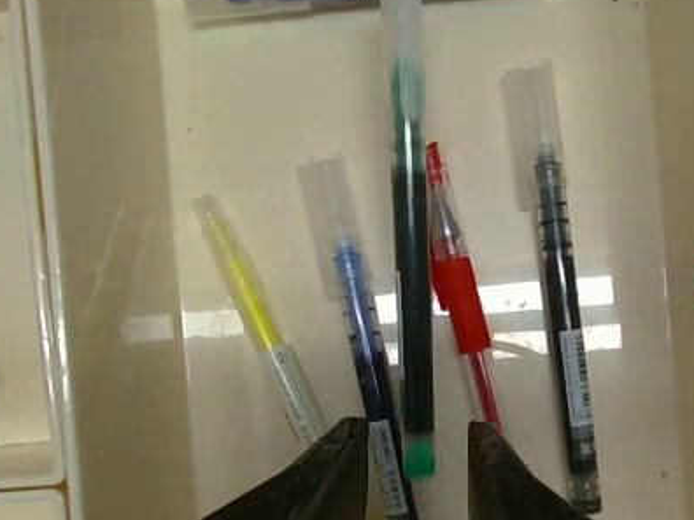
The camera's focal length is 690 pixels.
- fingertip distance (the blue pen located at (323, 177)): 4.2 in
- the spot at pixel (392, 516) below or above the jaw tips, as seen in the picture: Below
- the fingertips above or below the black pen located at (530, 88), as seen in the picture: Below
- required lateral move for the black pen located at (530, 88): Right
